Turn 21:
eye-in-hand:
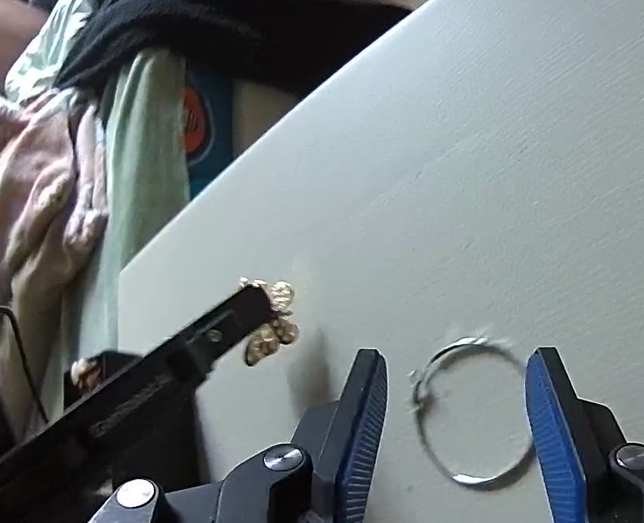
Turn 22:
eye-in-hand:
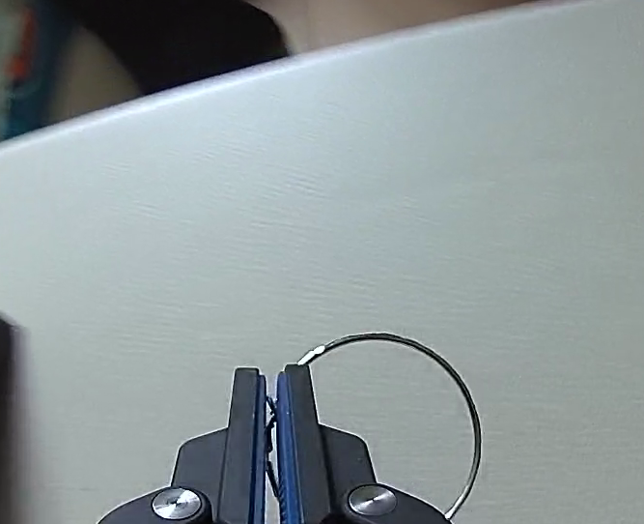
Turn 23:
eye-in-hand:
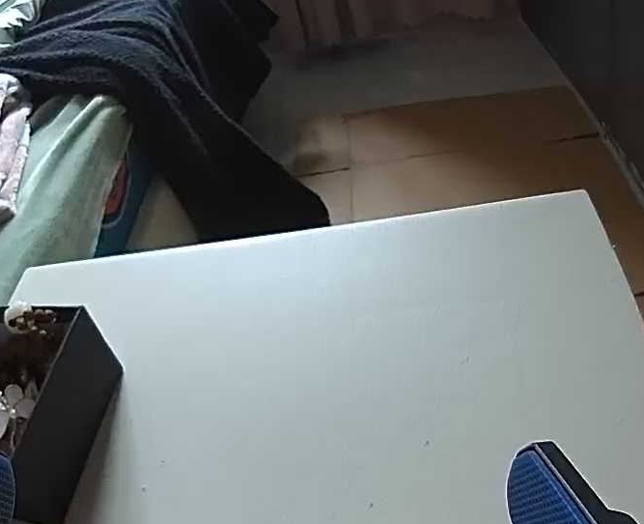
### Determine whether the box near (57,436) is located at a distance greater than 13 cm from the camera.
yes

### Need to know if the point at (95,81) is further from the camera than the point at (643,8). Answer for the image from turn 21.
yes

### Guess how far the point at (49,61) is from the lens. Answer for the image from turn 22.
59.5 cm

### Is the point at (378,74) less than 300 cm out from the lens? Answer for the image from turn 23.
yes

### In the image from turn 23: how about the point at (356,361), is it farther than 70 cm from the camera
no

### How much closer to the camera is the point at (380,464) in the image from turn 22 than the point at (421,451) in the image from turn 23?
10.3 cm

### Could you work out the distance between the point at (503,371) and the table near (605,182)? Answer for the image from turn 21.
7.1 cm

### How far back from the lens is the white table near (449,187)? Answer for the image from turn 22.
21.5 cm

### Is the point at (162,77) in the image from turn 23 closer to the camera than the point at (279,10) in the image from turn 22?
yes

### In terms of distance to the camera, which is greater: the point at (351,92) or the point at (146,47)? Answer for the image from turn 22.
the point at (146,47)

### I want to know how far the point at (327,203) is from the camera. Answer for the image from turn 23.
118.3 cm

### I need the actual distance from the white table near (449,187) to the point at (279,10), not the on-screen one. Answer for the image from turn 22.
88.1 cm

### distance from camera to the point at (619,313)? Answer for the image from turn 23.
30.6 cm

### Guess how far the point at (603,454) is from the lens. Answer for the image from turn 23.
25.2 cm

